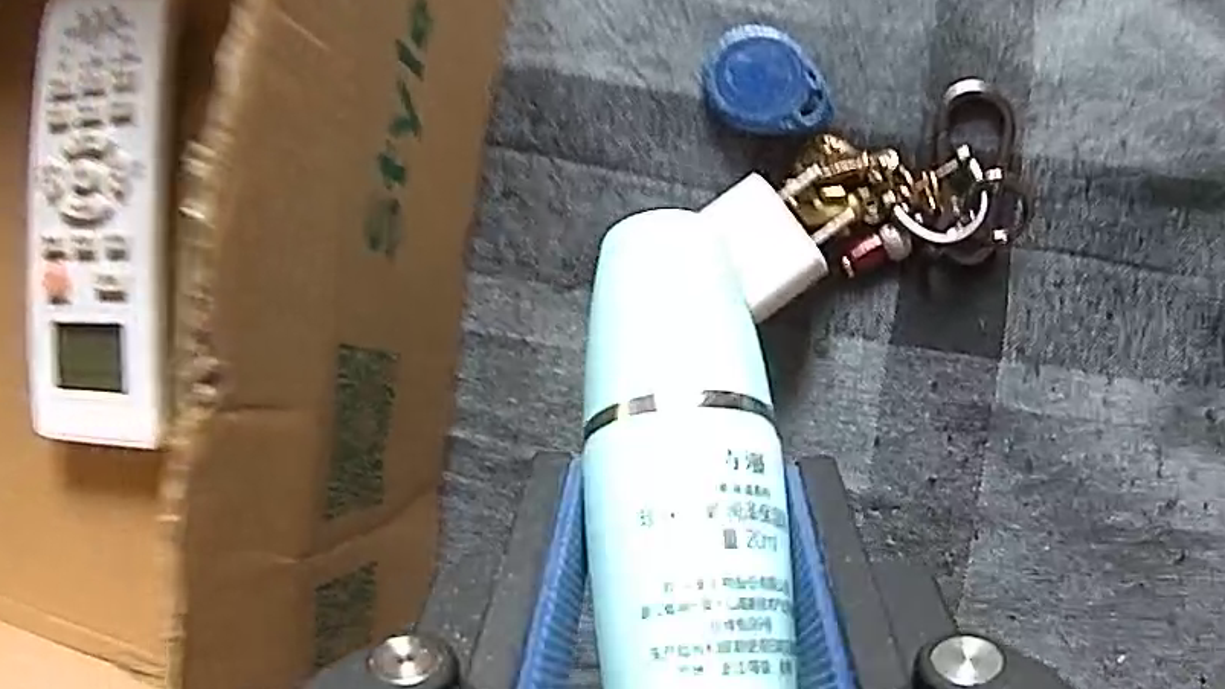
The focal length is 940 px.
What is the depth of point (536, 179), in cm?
23.3
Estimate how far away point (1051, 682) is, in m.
0.072
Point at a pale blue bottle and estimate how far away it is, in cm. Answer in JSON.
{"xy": [688, 512], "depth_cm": 10.6}
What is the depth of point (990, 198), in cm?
22.4
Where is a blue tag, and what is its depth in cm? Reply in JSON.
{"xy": [766, 83], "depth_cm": 22.8}
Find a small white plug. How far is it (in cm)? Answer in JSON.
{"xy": [771, 243], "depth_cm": 20.9}
